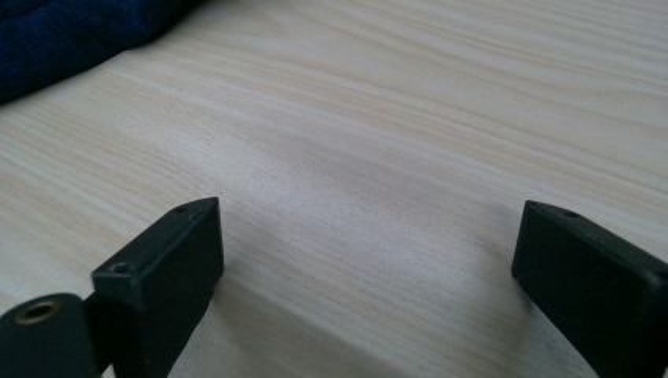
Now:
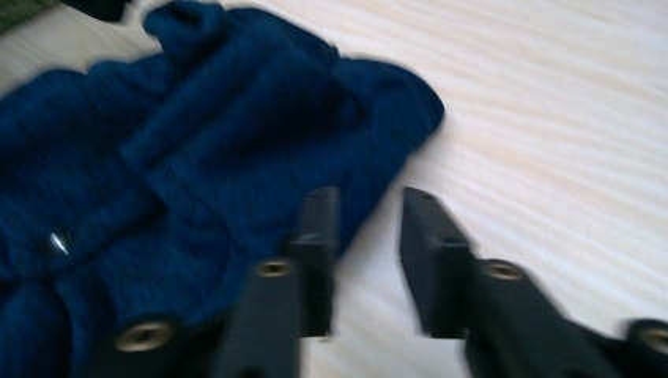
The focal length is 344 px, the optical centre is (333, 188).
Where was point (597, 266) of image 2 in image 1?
[510, 20]
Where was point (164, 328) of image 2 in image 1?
on the gripper
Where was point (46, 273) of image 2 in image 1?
out of view
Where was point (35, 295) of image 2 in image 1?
out of view
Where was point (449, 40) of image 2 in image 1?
out of view
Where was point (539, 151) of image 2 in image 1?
out of view
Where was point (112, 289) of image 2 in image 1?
out of view
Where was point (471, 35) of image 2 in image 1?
out of view
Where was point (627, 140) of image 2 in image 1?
out of view
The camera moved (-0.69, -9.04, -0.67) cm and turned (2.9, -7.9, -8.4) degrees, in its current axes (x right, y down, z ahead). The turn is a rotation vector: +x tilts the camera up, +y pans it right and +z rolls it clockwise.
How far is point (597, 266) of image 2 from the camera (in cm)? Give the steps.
Match in image 1: (510, 20)
Lens distortion: small
With the camera's turn undone = (510, 20) rotated by (-2.9, 7.9, 8.4) degrees = (594, 60)
Disparity in y = 60 - 266 = -206 px
Pixels from centre = 60 - 188 = -128 px
Depth = (focal length * move down - pixels from centre * move ahead) / disparity = (344 * (-9.04) - (-128) * (-0.67)) / (-206) = (-3109.76 - 85.76) / (-206) = -3195.52 / (-206) = 15.5 cm
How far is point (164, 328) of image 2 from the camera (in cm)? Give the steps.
Match in image 1: it moves with the camera, so can't triangulate
Depth ≈ 5.9 cm
